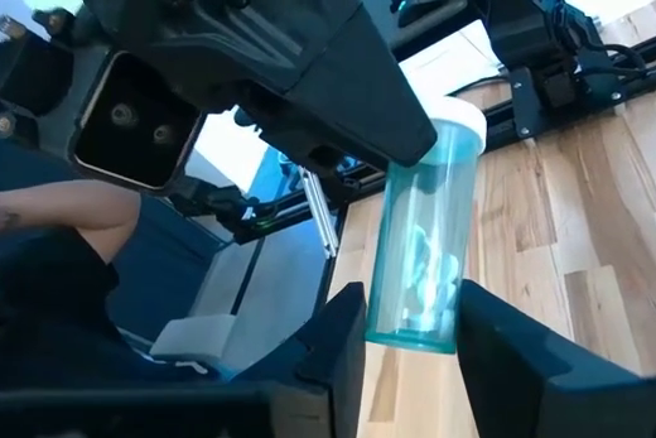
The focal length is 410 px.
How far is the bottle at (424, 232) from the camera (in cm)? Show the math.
True span ≈ 6.6 cm
Edges: (408, 347), (445, 97)
Span in the image = √((445 - 408)² + (347 - 97)²) = 253 px
Depth = focal length · true span / span in the image = 410 · 6.6 / 253 = 10.7 cm
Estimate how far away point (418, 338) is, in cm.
9.6
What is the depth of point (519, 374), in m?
0.066
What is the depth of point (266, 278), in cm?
229.3
